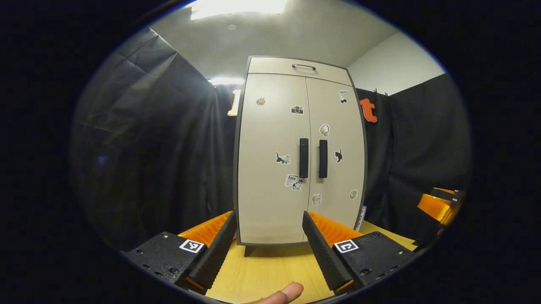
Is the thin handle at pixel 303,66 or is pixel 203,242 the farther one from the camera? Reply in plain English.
Between pixel 203,242 and the thin handle at pixel 303,66, the one that lies farther from the camera is the thin handle at pixel 303,66.

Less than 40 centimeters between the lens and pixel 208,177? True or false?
false

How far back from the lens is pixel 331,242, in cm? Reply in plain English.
Along the camera's viewing axis, pixel 331,242 is 7.3 centimeters out.

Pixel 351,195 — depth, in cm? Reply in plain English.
Relative to the camera, pixel 351,195 sits at a depth of 30.0 centimeters.

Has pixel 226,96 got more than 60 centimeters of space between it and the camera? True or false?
true

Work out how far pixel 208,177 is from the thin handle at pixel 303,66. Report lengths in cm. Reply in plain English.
Pixel 208,177 and the thin handle at pixel 303,66 are 76.7 centimeters apart.

